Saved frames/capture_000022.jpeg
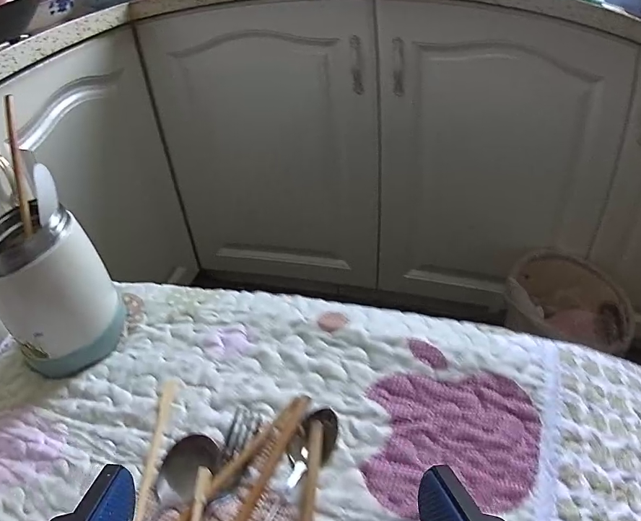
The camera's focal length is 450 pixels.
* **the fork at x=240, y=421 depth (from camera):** 28.3 centimetres
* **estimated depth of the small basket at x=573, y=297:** 82.0 centimetres
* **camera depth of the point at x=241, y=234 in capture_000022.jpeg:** 104.8 centimetres
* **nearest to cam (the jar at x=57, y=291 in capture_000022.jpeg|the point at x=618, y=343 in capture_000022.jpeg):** the jar at x=57, y=291 in capture_000022.jpeg
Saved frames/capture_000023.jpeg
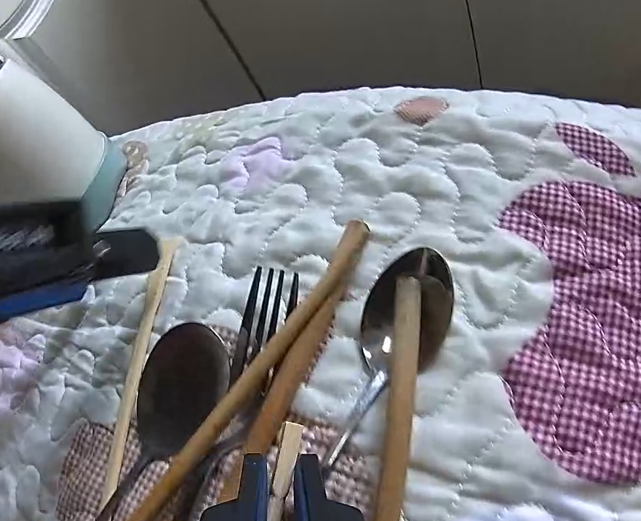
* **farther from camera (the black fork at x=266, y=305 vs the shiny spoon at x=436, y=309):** the black fork
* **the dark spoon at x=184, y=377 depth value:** 15.1 centimetres
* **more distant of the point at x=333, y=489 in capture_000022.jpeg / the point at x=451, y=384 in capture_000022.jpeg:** the point at x=451, y=384 in capture_000022.jpeg
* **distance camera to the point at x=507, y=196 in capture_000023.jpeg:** 15.8 centimetres
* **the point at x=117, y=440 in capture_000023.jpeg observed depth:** 15.2 centimetres
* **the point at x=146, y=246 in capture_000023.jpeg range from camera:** 17.0 centimetres
